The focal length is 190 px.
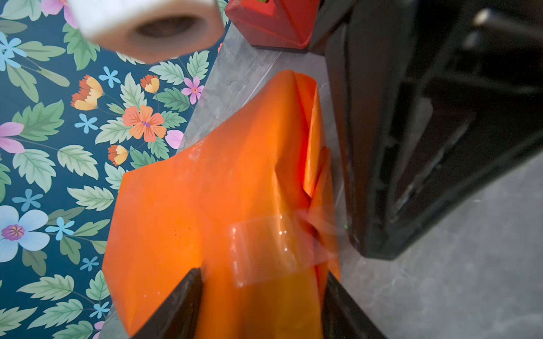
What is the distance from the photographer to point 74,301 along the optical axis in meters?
0.377

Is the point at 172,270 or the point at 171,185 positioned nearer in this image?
the point at 172,270

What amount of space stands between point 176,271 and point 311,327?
0.084m

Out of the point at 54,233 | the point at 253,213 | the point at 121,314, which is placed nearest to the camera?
the point at 253,213

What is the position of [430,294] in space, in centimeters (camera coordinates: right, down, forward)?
(8.4, 5.6, 9.4)

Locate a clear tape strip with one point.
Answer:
(264, 249)

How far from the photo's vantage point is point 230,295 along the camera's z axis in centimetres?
7.5

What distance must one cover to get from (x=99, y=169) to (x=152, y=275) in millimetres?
361

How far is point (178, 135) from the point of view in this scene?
0.462 m

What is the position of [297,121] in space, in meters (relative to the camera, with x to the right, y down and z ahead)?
(0.019, -0.024, 0.095)

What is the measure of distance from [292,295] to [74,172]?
0.467 metres

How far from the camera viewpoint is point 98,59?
360 mm

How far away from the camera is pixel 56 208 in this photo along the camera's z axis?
1.141 ft

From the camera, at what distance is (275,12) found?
205 mm

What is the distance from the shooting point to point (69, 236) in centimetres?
36.3

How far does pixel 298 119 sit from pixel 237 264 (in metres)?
0.068

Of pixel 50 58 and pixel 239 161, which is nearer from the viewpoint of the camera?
pixel 239 161

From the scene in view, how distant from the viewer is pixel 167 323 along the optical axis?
6.0 centimetres
